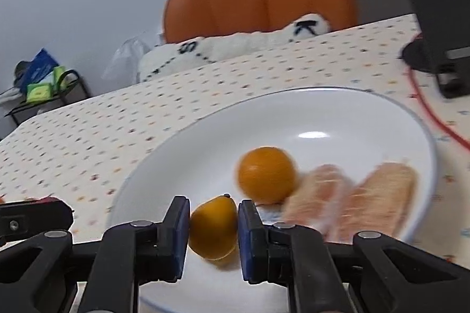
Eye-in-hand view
Prompt: Relative to the plate at pixel column 351, row 129, tell me if the large orange at pixel column 265, row 170 is right or left in the image.
Options: right | left
Response: left

Prompt: Does the large orange at pixel column 265, row 170 have a width smaller than 2.1 centimeters?
Options: No | Yes
Response: No

